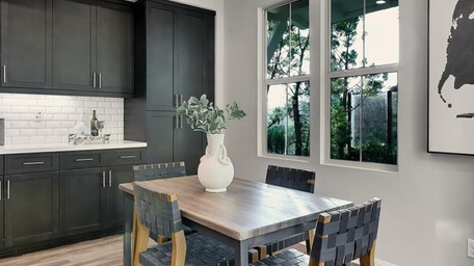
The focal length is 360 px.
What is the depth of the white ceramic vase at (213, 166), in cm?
220.9
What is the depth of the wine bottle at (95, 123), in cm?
418.8
